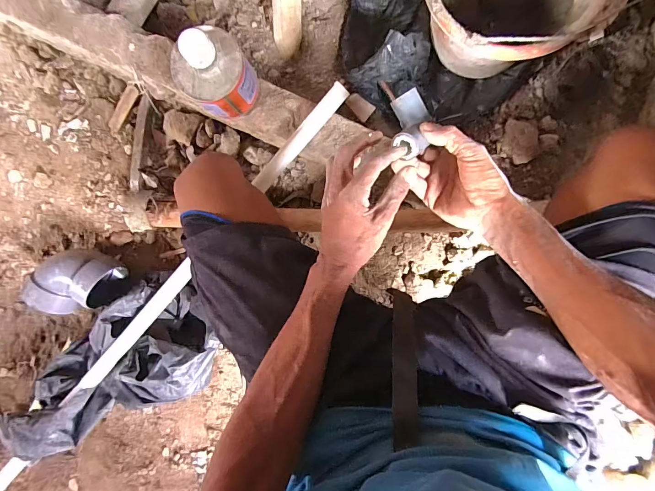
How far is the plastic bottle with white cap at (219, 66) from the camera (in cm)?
51.7
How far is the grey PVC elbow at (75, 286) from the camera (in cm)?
65.5
